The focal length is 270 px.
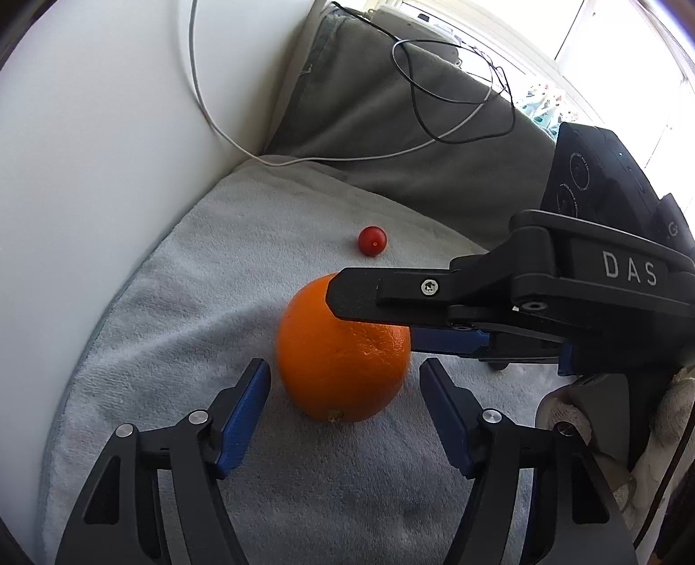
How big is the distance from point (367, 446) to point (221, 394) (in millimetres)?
80

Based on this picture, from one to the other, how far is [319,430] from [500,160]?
36.4 cm

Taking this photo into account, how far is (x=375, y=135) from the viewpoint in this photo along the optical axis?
304 mm

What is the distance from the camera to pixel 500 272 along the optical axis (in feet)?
0.187

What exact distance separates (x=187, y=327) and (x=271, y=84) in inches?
10.42

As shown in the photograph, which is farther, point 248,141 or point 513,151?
point 513,151

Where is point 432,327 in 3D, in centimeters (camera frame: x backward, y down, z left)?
(-8.3, 1.4, -2.7)

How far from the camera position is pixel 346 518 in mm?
91

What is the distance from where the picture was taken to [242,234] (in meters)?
0.188

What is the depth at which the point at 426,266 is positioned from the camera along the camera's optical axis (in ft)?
0.833

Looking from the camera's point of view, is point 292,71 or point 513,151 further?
point 513,151

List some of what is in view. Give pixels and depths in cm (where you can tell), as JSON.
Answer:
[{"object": "big orange", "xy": [342, 351], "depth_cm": 9.9}, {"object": "grey blanket", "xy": [172, 351], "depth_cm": 11.1}, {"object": "white table", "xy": [84, 172]}]

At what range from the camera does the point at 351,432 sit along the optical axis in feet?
0.407

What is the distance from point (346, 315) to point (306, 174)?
0.236 meters

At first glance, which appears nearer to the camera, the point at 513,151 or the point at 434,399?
the point at 434,399

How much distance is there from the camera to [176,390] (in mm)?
101

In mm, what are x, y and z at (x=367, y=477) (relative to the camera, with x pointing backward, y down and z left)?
(-109, 94, -10)

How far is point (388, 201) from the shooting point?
0.314m
